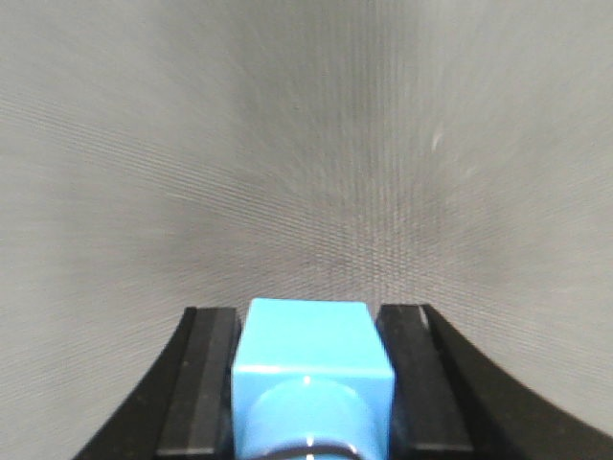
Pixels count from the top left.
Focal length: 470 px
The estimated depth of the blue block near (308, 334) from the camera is 9.4 cm.
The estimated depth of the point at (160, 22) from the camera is 17.7 cm.
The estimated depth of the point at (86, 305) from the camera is 18.3 cm.
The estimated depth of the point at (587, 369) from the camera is 17.6 cm.
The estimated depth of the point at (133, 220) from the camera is 17.7 cm.
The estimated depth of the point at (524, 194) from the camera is 17.2 cm.
